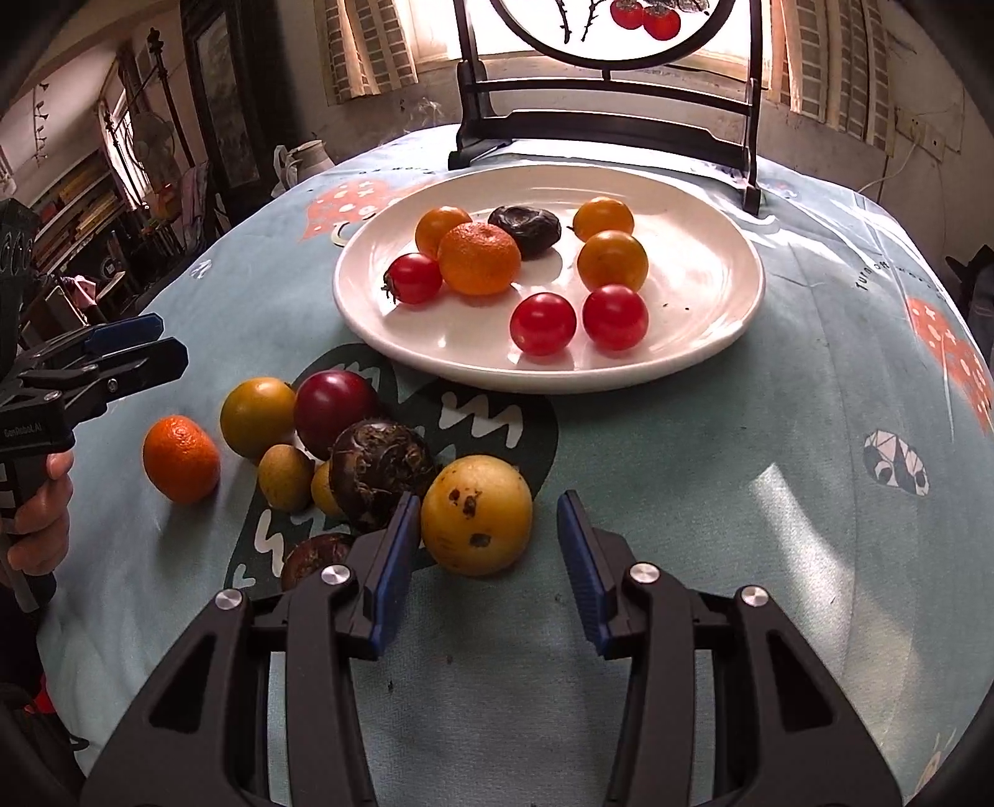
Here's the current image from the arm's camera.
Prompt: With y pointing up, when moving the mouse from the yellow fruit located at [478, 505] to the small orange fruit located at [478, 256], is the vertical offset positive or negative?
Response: positive

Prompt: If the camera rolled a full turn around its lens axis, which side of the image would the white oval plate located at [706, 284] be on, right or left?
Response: right

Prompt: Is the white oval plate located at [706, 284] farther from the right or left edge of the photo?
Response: left

